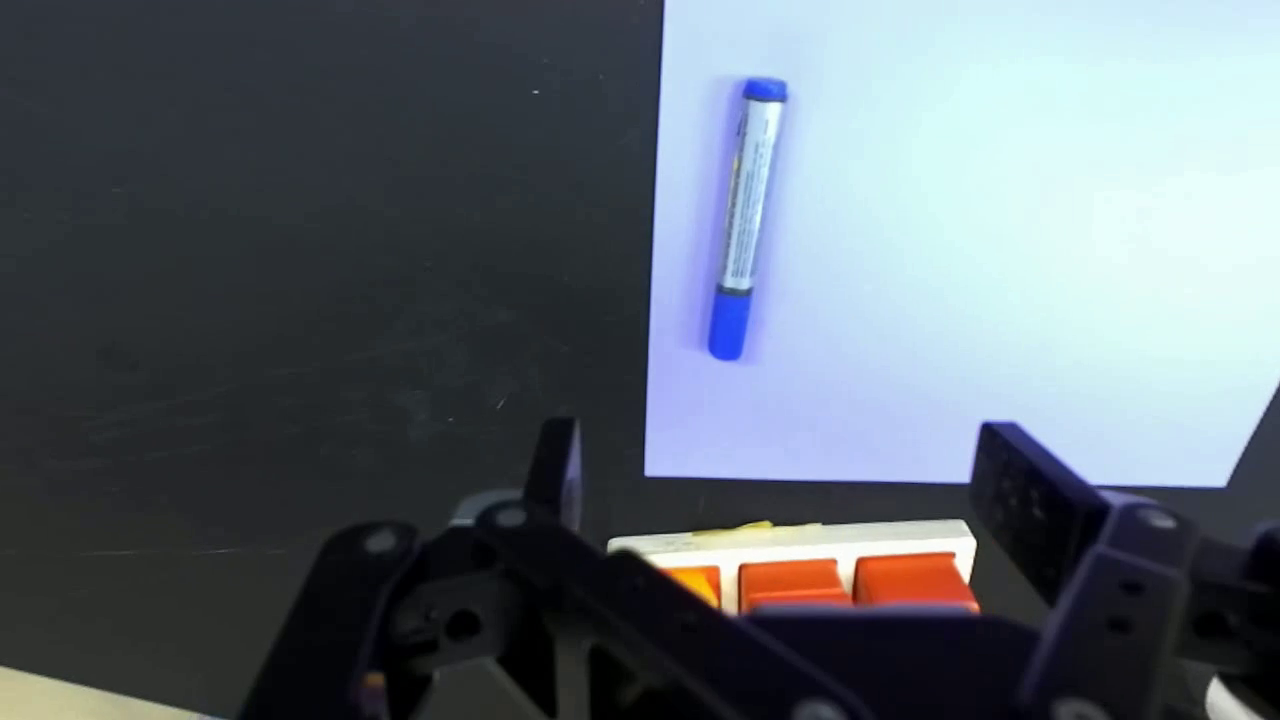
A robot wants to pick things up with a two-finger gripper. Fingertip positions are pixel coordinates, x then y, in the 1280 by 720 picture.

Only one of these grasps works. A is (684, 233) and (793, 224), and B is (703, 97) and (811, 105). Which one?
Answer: A

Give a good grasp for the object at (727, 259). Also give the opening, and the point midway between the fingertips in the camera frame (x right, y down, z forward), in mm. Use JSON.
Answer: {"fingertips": [[697, 222], [782, 229]], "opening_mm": 39, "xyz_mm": [44, -63, 335]}

